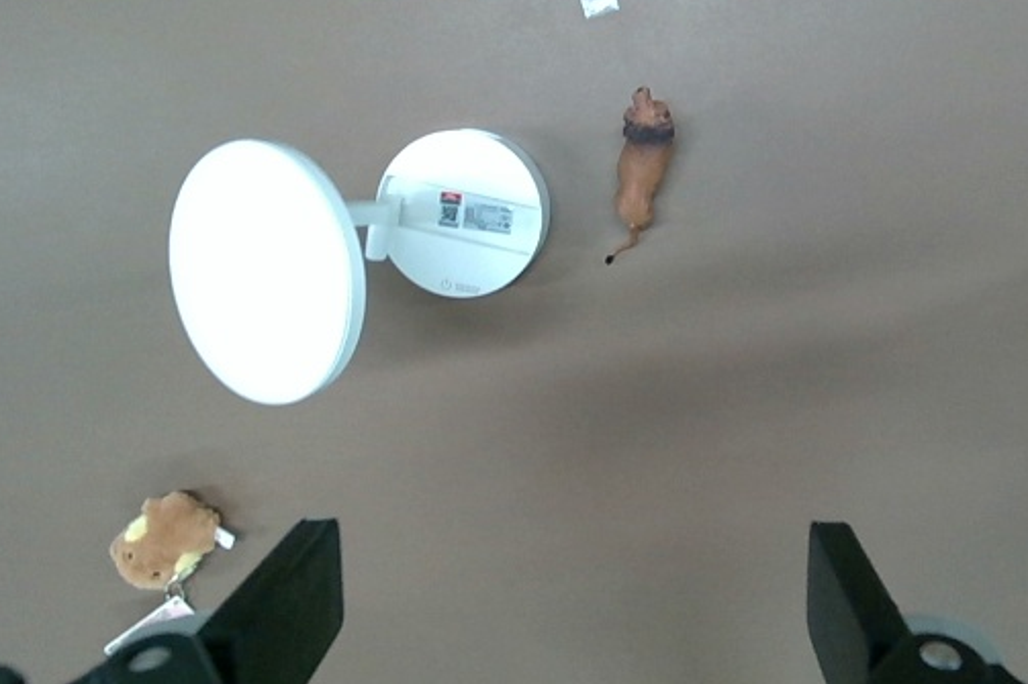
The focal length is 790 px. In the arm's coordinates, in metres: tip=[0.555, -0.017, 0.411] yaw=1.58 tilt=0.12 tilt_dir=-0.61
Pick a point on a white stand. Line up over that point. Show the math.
White stand: pixel (458, 215)
Spot straight below the gripper: (653, 217)
Offset right in the picture: about -0.135 m
Offset up in the picture: about 0.008 m
Picture right, in the arm's axes = (cos(yaw), sin(yaw)) = (cos(1.58), sin(1.58)) = (-0.009, 1.000)
Picture up, in the arm's axes = (-sin(yaw), cos(yaw)) = (-1.000, -0.009)
Move = offset right * picture right + offset up * picture up = -0.135 * (-0.009, 1.000) + 0.008 * (-1.000, -0.009) = (-0.007, -0.135) m
Goal = tip + move = (0.555, -0.017) + (-0.007, -0.135) = (0.548, -0.152) m
Distance to move = sqrt((-0.007)^2 + (-0.135)^2) = 0.135 m
Lined up before the move (within 0.02 m)? 0.135 >= 0.02, so no
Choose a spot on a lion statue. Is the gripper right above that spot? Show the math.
Lion statue: pixel (642, 170)
Spot straight below the gripper: (653, 217)
Offset right in the picture: about -0.005 m
Offset up in the picture: about 0.040 m
Picture right, in the arm's axes = (cos(yaw), sin(yaw)) = (cos(1.58), sin(1.58)) = (-0.009, 1.000)
Picture up, in the arm's axes = (-sin(yaw), cos(yaw)) = (-1.000, -0.009)
Move = offset right * picture right + offset up * picture up = -0.005 * (-0.009, 1.000) + 0.040 * (-1.000, -0.009) = (-0.040, -0.005) m
Goal = tip + move = (0.555, -0.017) + (-0.040, -0.005) = (0.515, -0.022) m
Distance to move = sqrt((-0.040)^2 + (-0.005)^2) = 0.040 m
Lined up (within 0.02 m)? 0.040 >= 0.02, so no
